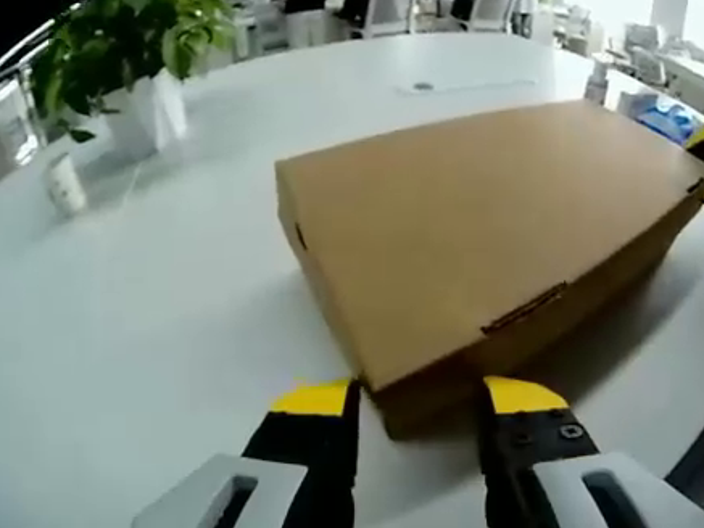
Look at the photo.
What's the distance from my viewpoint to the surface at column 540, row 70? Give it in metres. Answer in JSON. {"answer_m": 0.622}
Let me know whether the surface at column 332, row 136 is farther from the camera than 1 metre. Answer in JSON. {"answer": false}
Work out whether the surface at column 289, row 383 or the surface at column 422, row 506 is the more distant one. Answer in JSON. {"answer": "surface at column 289, row 383"}
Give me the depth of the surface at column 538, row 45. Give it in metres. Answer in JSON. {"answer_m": 0.845}
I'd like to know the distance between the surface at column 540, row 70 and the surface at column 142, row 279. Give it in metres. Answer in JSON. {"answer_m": 0.868}
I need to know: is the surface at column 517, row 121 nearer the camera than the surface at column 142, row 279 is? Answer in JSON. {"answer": true}
